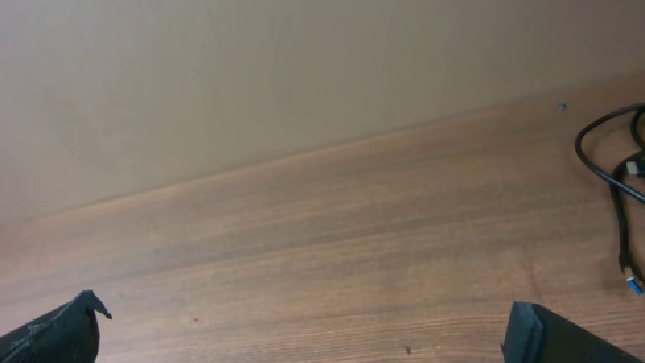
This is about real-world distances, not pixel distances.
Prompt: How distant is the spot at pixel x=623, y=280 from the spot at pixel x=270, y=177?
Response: It comes to 43.1 cm.

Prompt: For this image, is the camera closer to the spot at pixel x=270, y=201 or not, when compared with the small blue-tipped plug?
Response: No.

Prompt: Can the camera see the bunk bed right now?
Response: No.

